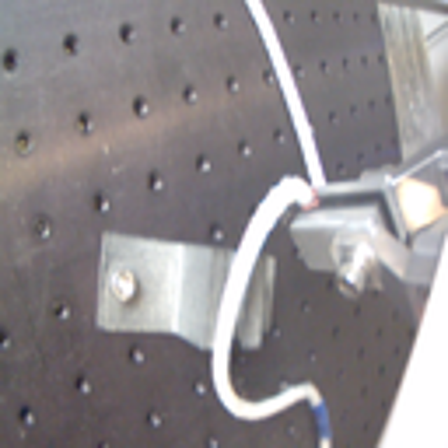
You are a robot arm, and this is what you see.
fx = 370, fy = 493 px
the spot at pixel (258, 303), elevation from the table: 0.027 m
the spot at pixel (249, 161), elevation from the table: 0.000 m
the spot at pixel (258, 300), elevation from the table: 0.027 m
